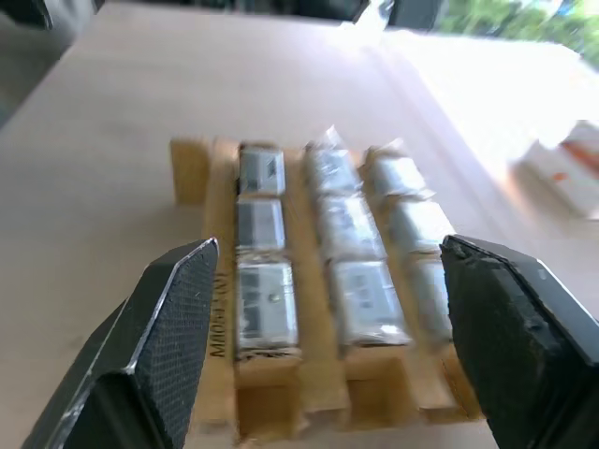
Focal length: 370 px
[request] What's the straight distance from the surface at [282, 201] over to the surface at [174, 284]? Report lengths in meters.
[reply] about 0.118m
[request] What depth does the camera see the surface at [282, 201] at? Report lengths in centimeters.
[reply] about 18.7cm
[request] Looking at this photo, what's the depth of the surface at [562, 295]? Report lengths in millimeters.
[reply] about 65mm
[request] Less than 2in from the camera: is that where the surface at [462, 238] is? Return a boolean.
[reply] false
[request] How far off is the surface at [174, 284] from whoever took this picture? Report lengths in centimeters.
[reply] about 7.2cm
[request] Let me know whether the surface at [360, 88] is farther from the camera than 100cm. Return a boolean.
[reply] false
